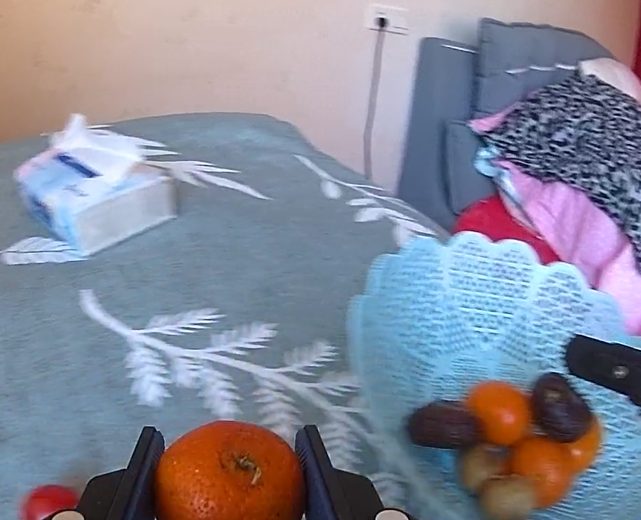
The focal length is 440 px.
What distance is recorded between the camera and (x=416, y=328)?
0.269 m

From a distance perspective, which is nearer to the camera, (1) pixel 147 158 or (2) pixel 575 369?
(2) pixel 575 369

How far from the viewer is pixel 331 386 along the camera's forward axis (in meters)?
0.245

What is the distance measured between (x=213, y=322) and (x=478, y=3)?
1.776 meters

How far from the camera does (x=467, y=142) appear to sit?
4.628 ft

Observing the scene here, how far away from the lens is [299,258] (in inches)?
13.35

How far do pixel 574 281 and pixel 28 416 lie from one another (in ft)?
1.172

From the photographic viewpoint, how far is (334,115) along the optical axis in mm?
1392

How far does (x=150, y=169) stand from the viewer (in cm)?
33.5

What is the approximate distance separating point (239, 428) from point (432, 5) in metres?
1.664

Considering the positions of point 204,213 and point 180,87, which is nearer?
point 204,213

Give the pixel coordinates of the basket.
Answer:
[469, 298]

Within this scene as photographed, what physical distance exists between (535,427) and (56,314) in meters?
0.294

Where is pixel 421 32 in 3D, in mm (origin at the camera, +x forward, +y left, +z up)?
(1405, -393, 818)

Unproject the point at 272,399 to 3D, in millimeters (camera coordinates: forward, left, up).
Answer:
(229, 25, -75)

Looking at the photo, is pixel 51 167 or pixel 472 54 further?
pixel 472 54

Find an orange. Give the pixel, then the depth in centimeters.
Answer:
[230,494], 8.2 centimeters

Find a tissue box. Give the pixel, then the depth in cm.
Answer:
[98,198], 28.9 cm

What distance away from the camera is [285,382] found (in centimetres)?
24.0

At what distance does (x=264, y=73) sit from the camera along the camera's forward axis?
1.183 m
